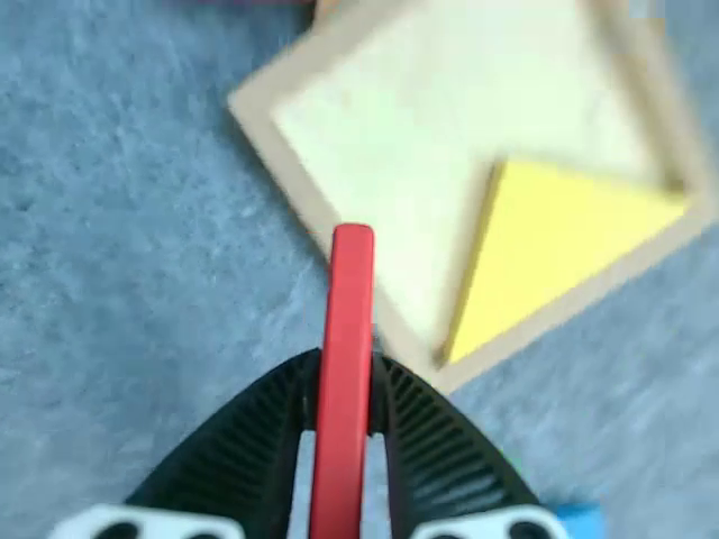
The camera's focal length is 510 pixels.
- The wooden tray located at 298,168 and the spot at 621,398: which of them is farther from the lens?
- The spot at 621,398
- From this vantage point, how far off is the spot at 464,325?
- 17.2cm
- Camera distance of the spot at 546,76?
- 15.7cm
